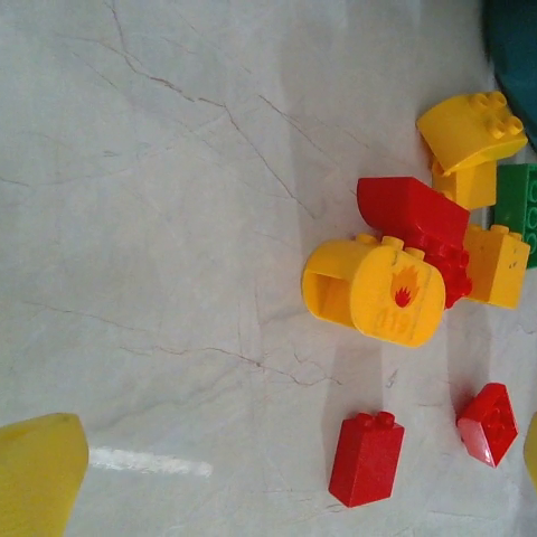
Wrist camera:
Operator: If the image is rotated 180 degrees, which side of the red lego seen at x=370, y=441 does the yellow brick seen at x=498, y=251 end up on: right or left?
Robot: Left.
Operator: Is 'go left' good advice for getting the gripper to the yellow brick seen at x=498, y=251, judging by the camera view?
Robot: No.
